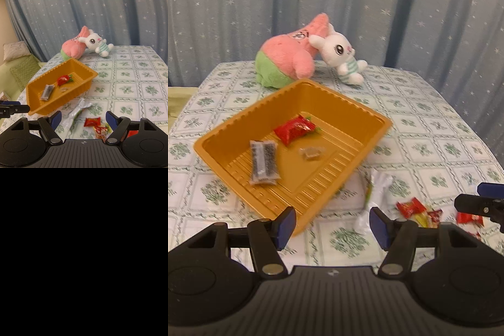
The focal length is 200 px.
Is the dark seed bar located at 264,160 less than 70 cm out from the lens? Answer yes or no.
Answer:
Yes
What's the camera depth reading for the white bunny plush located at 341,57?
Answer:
47.7 cm
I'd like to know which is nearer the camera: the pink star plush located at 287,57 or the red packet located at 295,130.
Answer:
The red packet
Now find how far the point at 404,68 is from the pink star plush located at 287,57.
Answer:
58.5 cm
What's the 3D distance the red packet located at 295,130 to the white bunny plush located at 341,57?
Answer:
26.8 cm
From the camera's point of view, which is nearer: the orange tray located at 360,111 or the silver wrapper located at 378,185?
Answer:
The silver wrapper
